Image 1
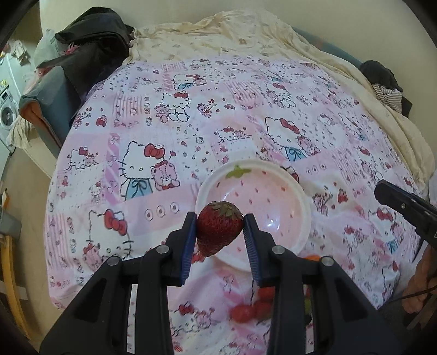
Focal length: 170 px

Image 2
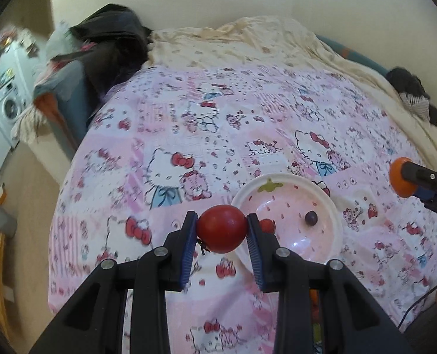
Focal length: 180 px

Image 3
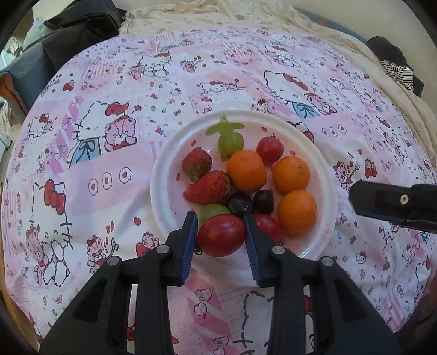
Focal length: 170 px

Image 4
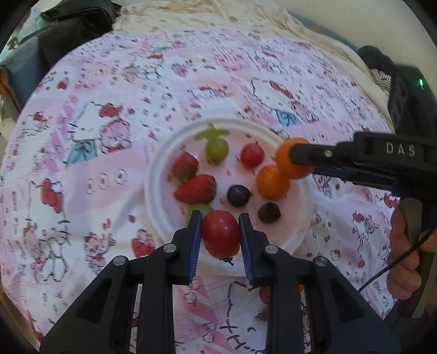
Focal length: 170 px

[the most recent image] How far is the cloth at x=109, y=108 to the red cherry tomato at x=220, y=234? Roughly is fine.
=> A string stretched from the cloth at x=109, y=108 to the red cherry tomato at x=220, y=234 would measure 25 cm.
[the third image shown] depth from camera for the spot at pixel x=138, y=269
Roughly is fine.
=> The camera is separated from the spot at pixel x=138, y=269 by 7 cm.
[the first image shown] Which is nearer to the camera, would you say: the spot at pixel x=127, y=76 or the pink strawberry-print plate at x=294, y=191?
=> Comparing how far the spot at pixel x=127, y=76 and the pink strawberry-print plate at x=294, y=191 are from the camera, the nearer is the pink strawberry-print plate at x=294, y=191.
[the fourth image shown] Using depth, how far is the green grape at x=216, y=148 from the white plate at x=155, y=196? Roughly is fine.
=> The segment joining the green grape at x=216, y=148 and the white plate at x=155, y=196 has a length of 9 cm.
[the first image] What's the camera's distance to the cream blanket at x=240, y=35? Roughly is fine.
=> The camera sees the cream blanket at x=240, y=35 at a depth of 87 cm.
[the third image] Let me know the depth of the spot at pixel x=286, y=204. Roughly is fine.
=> Judging by eye, the spot at pixel x=286, y=204 is 14 cm from the camera.
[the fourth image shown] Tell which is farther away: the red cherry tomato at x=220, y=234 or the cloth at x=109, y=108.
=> As for the red cherry tomato at x=220, y=234 and the cloth at x=109, y=108, the farther away is the cloth.
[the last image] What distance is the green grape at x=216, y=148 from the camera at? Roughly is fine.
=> The depth at the green grape at x=216, y=148 is 20 cm.
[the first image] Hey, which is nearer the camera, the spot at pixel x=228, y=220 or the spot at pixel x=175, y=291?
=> In the comparison between the spot at pixel x=228, y=220 and the spot at pixel x=175, y=291, the closer to the camera is the spot at pixel x=228, y=220.
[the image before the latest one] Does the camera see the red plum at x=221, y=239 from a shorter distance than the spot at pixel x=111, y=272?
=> No.
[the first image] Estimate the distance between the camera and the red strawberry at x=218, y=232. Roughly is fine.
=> Seen from the camera, the red strawberry at x=218, y=232 lies at a depth of 11 cm.
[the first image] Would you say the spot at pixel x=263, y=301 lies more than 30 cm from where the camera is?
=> No.
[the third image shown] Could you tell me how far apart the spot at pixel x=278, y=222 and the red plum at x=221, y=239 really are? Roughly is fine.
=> The distance from the spot at pixel x=278, y=222 to the red plum at x=221, y=239 is 7 cm.
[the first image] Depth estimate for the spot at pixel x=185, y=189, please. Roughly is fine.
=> Judging by eye, the spot at pixel x=185, y=189 is 27 cm from the camera.
